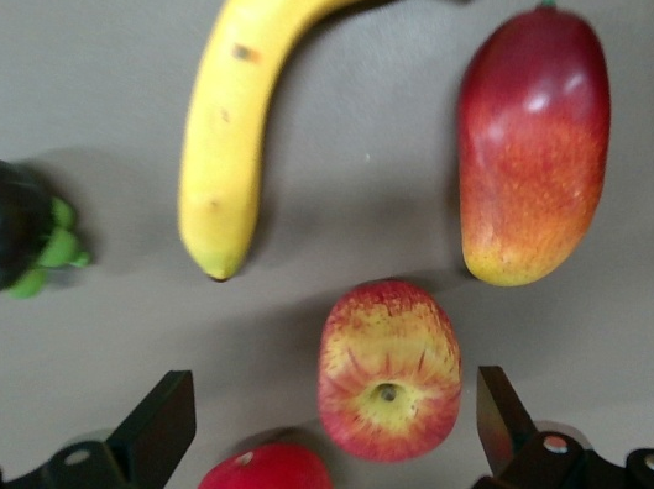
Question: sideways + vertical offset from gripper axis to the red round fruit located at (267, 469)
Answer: 3.8 centimeters left, then 7.4 centimeters down

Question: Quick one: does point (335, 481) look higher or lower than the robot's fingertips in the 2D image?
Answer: Lower

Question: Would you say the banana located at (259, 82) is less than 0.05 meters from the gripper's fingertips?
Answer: No

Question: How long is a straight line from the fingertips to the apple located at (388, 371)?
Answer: 3.5 centimeters

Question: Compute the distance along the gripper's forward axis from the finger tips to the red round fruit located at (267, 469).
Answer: 5.7 centimeters

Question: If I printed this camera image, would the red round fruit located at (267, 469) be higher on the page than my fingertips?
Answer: No

